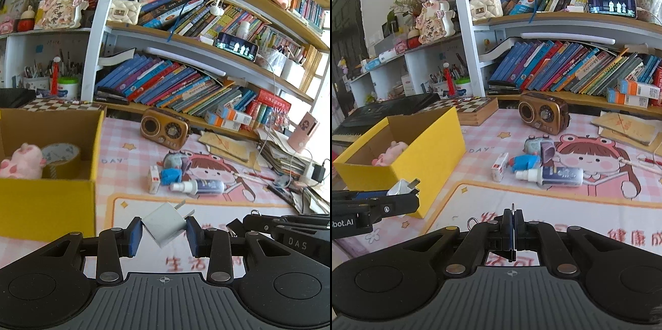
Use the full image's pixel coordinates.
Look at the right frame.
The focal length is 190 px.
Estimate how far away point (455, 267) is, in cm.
5.5
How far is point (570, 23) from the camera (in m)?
0.48
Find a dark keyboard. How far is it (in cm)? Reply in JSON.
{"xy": [378, 111], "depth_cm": 76.9}
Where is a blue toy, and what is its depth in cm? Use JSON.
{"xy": [524, 162], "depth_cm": 35.0}
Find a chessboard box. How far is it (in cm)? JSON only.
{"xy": [467, 108], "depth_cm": 56.7}
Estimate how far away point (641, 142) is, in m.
0.39
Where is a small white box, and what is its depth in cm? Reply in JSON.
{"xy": [500, 166], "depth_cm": 34.2}
